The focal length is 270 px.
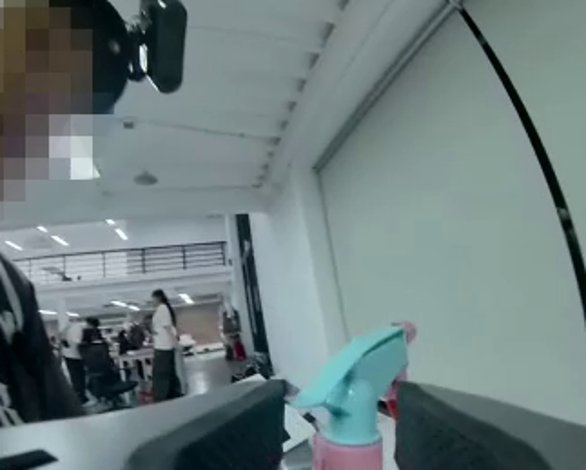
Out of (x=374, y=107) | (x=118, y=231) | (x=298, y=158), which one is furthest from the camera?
(x=118, y=231)

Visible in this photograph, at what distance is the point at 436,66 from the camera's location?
121.2 cm

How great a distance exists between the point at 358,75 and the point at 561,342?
1.827 m

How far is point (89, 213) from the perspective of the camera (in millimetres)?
3070

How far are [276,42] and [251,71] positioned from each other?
29.9cm

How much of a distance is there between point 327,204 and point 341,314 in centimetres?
103.7

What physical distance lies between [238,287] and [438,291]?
6393 mm

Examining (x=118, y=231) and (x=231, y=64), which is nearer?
(x=231, y=64)

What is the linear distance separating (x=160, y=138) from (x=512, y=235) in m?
2.714

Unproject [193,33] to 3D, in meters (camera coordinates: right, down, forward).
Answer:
(-0.647, -1.241, 1.474)

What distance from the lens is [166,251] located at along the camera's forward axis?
24.030 ft

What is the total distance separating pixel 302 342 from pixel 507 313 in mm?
2224

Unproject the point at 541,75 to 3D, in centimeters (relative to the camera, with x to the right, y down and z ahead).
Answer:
(91.1, -62.8, 70.1)

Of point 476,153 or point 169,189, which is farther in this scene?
point 169,189

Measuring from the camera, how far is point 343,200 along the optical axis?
224.7 cm

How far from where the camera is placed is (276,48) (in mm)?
1684

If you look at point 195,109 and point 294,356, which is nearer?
point 195,109

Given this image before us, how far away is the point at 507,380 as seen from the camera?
886mm

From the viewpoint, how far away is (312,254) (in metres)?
2.465

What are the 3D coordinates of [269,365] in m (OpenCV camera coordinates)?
(-0.447, 2.248, 4.455)

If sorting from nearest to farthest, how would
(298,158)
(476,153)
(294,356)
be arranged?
(476,153) < (298,158) < (294,356)

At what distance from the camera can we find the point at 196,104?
6.792 feet

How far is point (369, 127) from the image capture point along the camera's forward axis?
6.065 feet
